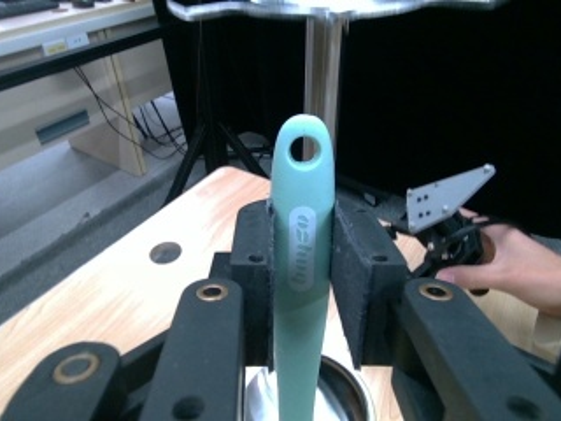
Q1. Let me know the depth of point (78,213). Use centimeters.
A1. About 162.9 cm.

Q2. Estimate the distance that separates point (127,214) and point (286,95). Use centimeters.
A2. About 88.3 cm.

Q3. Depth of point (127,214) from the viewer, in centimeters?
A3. About 162.7 cm.

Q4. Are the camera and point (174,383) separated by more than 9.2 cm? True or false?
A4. False.

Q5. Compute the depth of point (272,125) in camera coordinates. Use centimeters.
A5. About 183.9 cm.

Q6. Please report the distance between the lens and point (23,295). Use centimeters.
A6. About 127.3 cm.

